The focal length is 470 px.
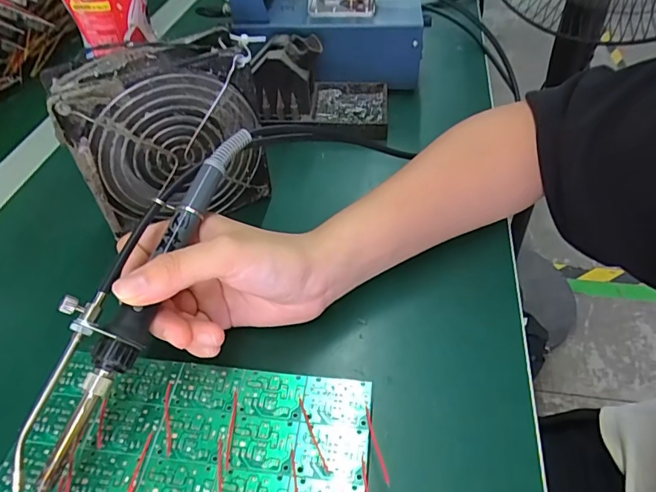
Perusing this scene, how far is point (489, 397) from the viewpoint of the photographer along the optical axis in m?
0.260

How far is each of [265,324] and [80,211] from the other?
0.566ft

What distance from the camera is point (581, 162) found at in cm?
28.4

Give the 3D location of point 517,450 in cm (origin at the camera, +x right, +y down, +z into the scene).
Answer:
(9.7, 10.4, 23.9)

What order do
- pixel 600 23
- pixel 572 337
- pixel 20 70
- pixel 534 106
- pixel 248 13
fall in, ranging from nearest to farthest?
pixel 534 106
pixel 248 13
pixel 20 70
pixel 600 23
pixel 572 337

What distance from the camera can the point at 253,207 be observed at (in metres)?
0.372

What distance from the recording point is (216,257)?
231 millimetres

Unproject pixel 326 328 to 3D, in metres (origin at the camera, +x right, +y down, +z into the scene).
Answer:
(-0.001, 0.051, 0.289)

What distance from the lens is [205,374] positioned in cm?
25.6

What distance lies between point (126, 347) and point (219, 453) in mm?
69

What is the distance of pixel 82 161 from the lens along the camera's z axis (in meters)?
0.284

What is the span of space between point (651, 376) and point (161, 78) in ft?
3.929

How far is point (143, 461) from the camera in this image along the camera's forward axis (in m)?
0.227

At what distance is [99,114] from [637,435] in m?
0.437

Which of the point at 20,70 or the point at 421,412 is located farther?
the point at 20,70

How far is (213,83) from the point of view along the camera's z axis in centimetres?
29.2

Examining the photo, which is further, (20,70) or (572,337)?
(572,337)

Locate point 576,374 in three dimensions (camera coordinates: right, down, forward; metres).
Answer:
(0.568, 0.296, 1.074)

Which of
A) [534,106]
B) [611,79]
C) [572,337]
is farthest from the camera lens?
[572,337]

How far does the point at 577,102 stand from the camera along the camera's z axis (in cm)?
29.2

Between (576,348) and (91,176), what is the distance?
1150mm

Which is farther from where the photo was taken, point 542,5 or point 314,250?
point 542,5

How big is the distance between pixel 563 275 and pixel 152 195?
1.225 meters
